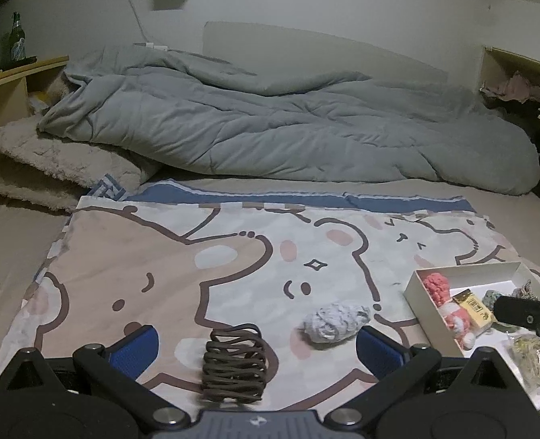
1. Tell me how far it is between the point at [185, 234] and the point at [174, 301].
1. 44 mm
2. 24 mm
3. 80 mm
4. 146 mm
4
2. Estimate, in the real 3D scene, the distance from the point at [271, 151] to the point at [141, 165].
1. 308 mm
2. 521 mm
1
3. If you stretched a string from the point at [415, 284] straight to the point at [243, 21], how long would it be?
1. 1735 mm
2. 691 mm
3. 1095 mm
4. 436 mm
3
4. Work out which of the point at [415, 284] and the point at [243, 21] is closer to the camera.
1. the point at [243, 21]
2. the point at [415, 284]
2
